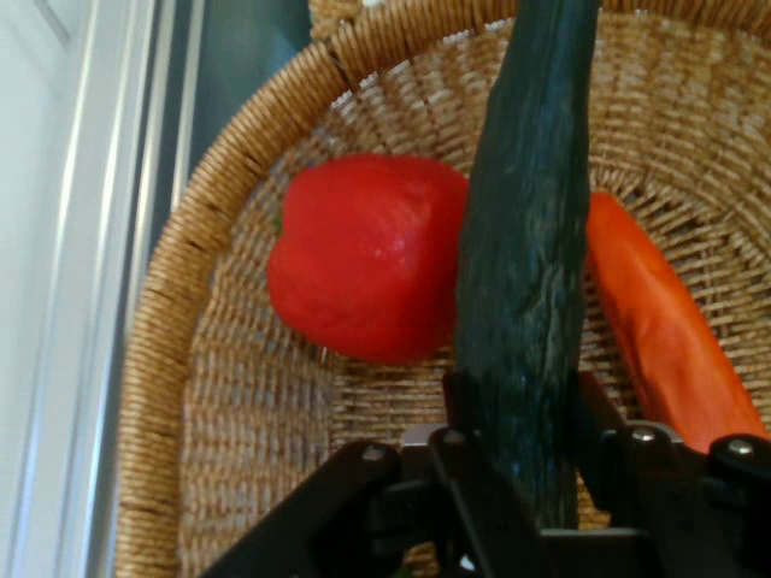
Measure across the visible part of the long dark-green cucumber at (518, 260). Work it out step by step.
Actual size ≈ 2.9 cm
Opposite edges: (460, 258), (583, 264)
Size in the image = √((583 − 460)² + (264 − 258)²) = 123 px
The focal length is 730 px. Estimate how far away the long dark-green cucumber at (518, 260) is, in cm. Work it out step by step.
Depth = focal length × actual size ÷ size in the image = 730 × 2.9 ÷ 123 = 17.2 cm
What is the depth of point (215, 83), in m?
0.39
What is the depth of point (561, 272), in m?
0.16
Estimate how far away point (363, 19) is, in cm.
24.4
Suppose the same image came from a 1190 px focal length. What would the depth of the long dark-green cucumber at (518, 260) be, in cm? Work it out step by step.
Depth = focal length × actual size ÷ size in the image = 1190 × 2.9 ÷ 123 = 28.1 cm
